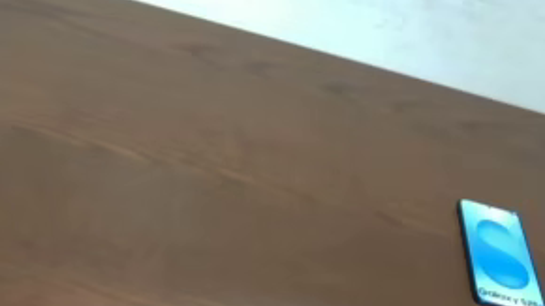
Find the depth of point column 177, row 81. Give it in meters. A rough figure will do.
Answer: 0.75
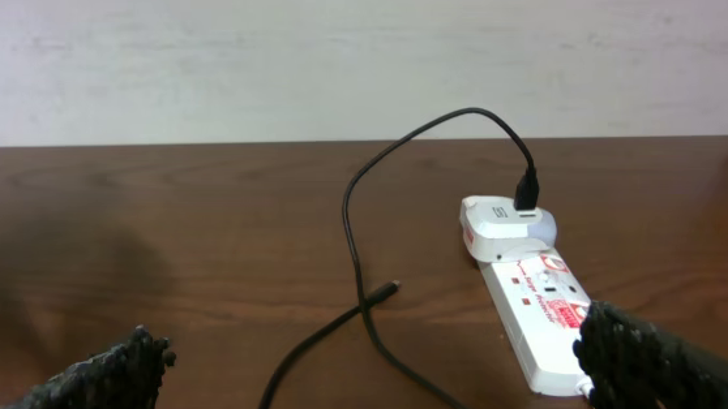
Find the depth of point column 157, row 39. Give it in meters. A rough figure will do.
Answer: 0.54
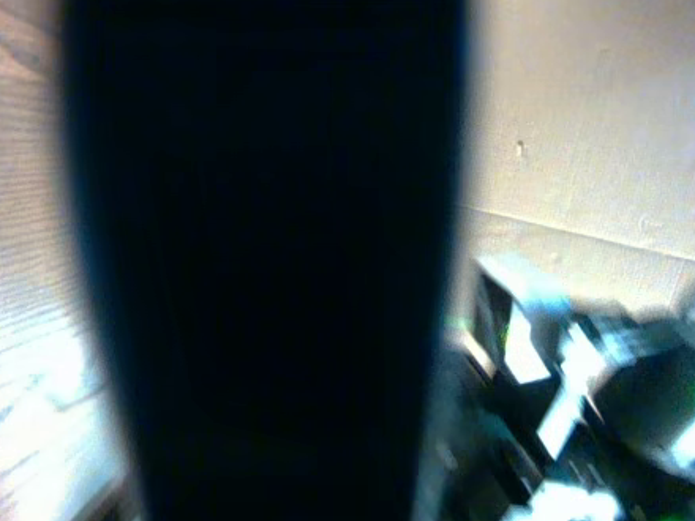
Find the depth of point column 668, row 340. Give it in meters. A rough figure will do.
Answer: 0.26
